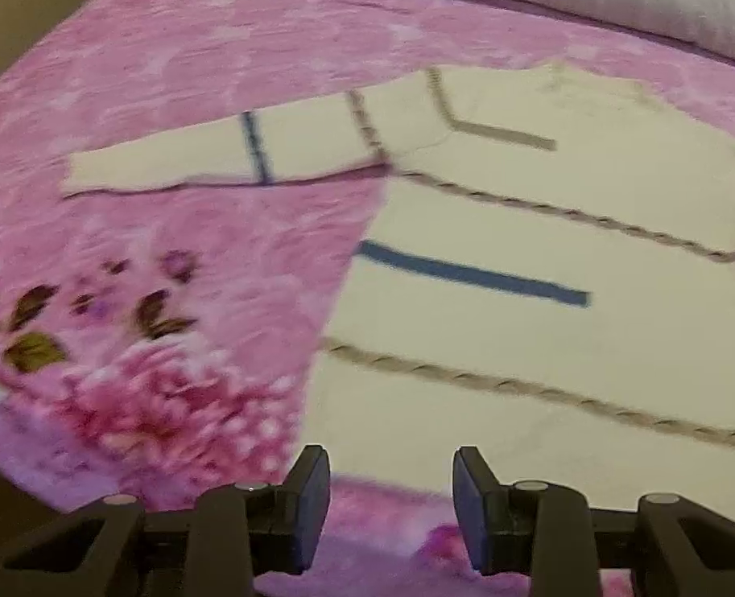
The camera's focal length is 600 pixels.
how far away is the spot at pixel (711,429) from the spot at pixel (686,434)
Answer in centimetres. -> 2.7 centimetres or so.
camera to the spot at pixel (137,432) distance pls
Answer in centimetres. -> Close to 48.0 centimetres.
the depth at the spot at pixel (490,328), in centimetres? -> Estimated at 51.3 centimetres.
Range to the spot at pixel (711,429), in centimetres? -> Roughly 44.0 centimetres.
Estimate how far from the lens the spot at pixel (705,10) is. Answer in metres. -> It's 0.746 metres away.
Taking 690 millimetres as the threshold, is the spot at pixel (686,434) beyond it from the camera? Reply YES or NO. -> NO
